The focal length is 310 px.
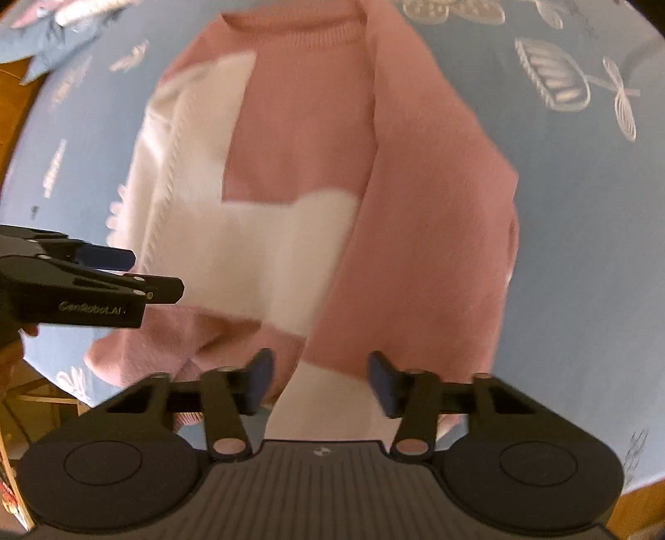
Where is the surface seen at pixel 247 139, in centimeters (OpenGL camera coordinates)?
(-6.7, 13.3, -25.6)

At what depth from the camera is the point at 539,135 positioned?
0.206m

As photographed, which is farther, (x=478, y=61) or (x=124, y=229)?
(x=124, y=229)

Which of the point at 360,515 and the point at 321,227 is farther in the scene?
the point at 321,227

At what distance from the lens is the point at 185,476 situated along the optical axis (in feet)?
0.150

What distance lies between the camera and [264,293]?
0.251 meters

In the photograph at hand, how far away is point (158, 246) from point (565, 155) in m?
0.386

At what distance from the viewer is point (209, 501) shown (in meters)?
0.041

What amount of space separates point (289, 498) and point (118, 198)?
43.3 centimetres

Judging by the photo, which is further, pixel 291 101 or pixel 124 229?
pixel 124 229

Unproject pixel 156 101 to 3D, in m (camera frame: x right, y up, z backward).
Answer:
(-0.203, 0.226, -0.295)

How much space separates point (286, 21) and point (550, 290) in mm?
381

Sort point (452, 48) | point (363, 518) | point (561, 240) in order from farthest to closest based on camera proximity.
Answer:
point (452, 48) > point (561, 240) > point (363, 518)

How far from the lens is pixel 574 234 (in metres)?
0.194

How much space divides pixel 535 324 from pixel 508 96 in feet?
0.690

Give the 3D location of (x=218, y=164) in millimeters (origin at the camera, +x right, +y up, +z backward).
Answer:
(-94, 111, -259)

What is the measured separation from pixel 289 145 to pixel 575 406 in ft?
1.099

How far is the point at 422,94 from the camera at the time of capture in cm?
18.1

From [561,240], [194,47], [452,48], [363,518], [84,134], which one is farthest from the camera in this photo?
[84,134]

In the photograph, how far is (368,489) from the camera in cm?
4.7

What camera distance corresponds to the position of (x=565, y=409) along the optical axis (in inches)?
7.32

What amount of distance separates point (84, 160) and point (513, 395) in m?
0.623

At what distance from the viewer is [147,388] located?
79 mm
